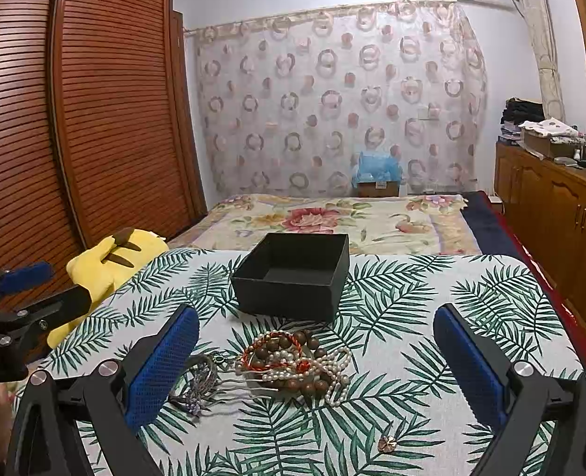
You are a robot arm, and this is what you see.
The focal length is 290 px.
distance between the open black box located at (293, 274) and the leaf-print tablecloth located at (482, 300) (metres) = 0.278
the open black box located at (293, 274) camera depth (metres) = 0.440
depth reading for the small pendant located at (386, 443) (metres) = 0.185
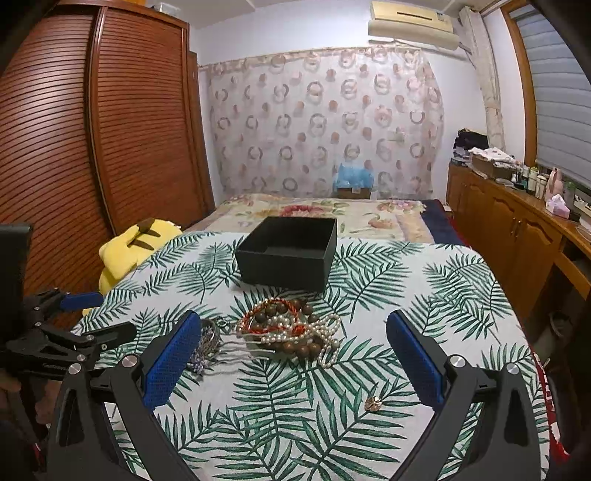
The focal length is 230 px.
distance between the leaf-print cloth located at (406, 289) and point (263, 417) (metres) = 0.247
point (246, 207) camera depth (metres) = 1.427
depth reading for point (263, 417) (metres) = 0.164
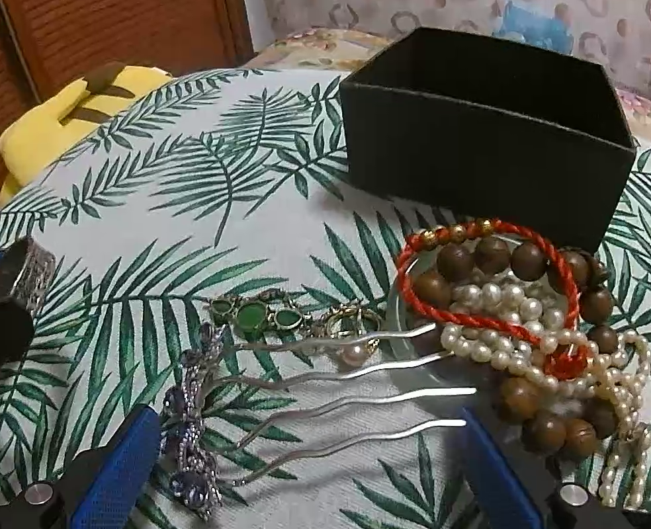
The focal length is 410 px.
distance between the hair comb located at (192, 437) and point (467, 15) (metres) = 2.114
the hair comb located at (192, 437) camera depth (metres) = 0.115
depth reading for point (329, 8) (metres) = 1.857
